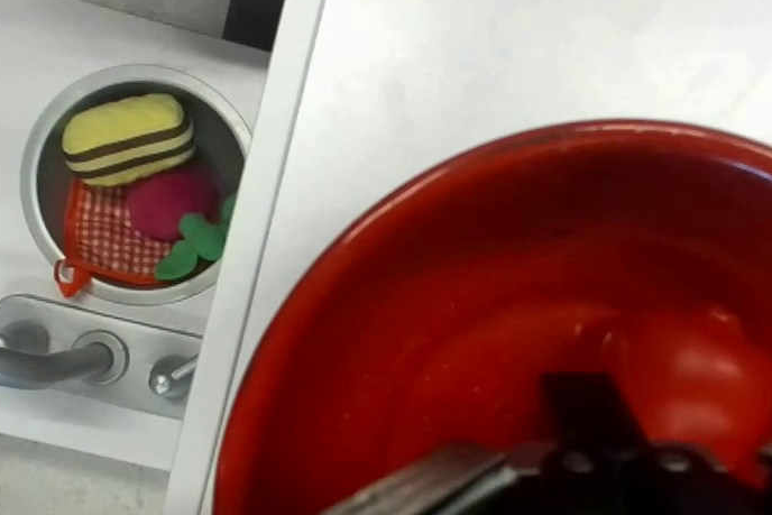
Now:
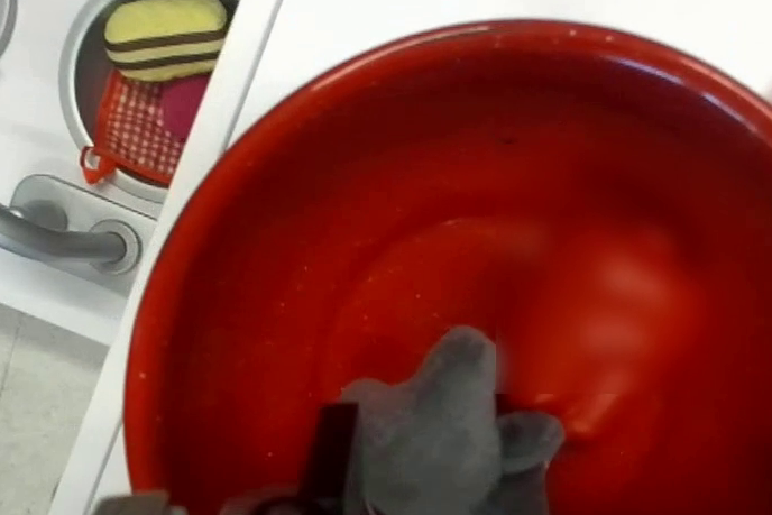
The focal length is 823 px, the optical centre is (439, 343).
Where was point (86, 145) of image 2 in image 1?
[58, 258]
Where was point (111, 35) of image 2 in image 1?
[69, 146]
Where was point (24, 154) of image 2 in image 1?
out of view
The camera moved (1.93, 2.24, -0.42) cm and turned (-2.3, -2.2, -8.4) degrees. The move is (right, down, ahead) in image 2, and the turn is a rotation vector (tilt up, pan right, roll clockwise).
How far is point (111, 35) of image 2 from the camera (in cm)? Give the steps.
Same point in image 1: (69, 146)
Lens distortion: small
Corrected for the turn = (69, 146) rotated by (2.3, 2.2, 8.4) degrees = (137, 65)
Disparity in y = 65 - 35 = 30 px
Pixels from centre = 65 - 343 = -278 px
Depth = (focal length * move down - pixels from centre * move ahead) / disparity = (823 * 2.24 - (-278) * (-0.42)) / 30 = (1843.52 - 116.76) / 30 = 1726.76 / 30 = 57.6 cm
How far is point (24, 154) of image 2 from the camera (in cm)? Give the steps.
Same point in image 1: out of view, so can't triangulate
Estimated depth ≈ 59.1 cm
